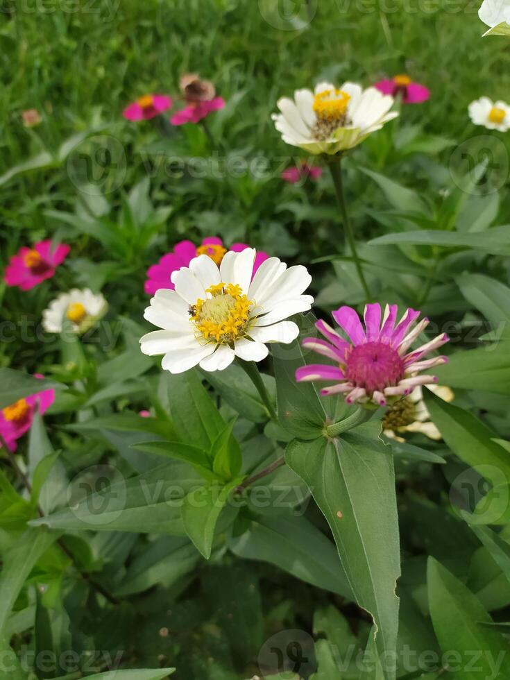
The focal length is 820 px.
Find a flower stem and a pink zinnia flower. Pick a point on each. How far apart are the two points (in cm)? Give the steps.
Flower stem: at (345, 219), depth ≈ 34.0 cm
Pink zinnia flower: at (372, 354), depth ≈ 23.7 cm
Gap across the image ≈ 5.4 cm
Depth gap = 34.0 - 23.7 = 10.3 cm
Total distance = √(gap across the image² + depth gap²) = √(5.4² + 10.3²) = 11.6 cm
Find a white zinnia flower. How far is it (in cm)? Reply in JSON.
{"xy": [225, 311], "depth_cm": 26.4}
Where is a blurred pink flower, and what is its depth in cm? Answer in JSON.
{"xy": [187, 255], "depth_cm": 34.2}
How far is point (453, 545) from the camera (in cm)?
34.2
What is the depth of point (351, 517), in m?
0.244
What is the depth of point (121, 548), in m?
0.347
